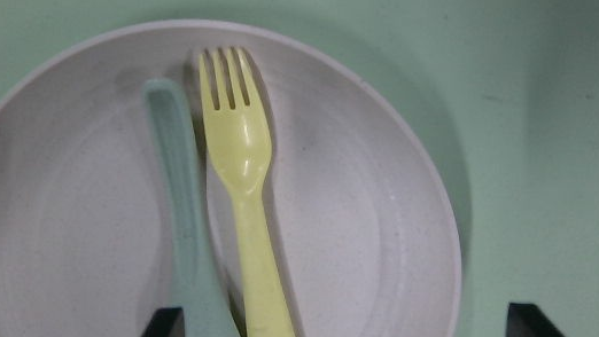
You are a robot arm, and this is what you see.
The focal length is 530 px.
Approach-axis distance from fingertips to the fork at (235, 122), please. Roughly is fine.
About 2in
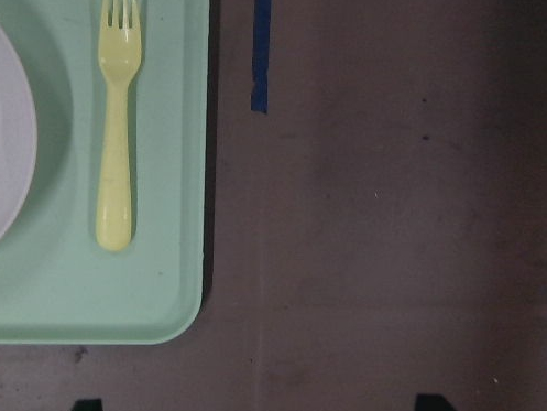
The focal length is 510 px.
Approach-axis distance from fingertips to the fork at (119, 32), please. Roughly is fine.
About 6in
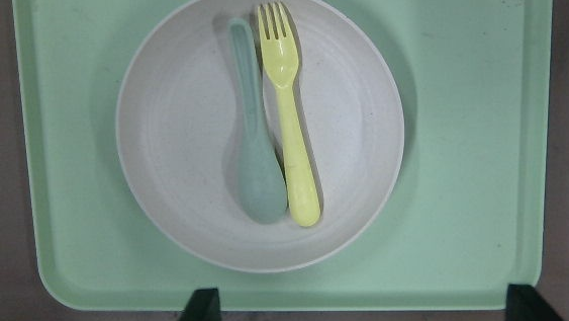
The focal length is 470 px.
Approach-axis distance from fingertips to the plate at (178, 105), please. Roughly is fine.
About 7in
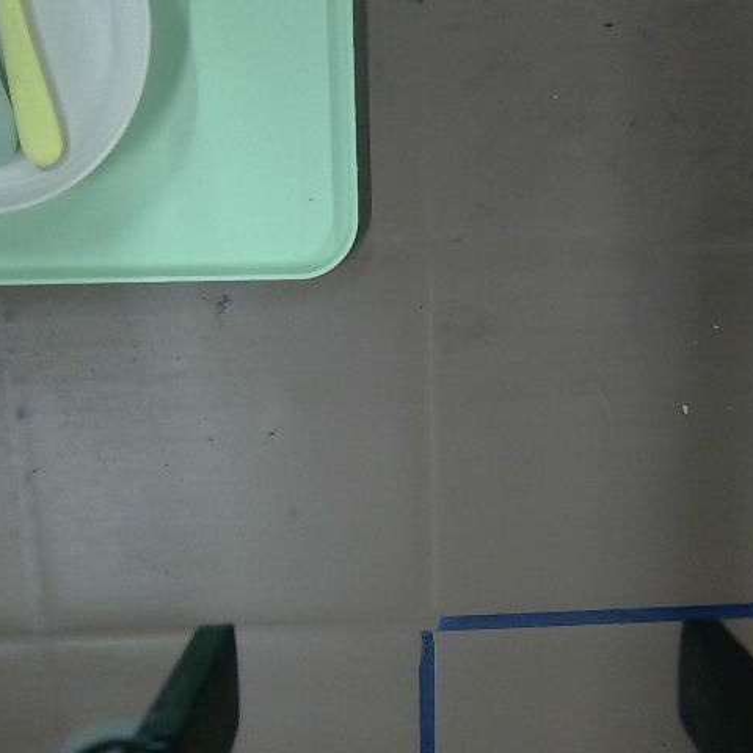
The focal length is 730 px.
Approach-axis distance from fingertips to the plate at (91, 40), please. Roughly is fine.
About 10in
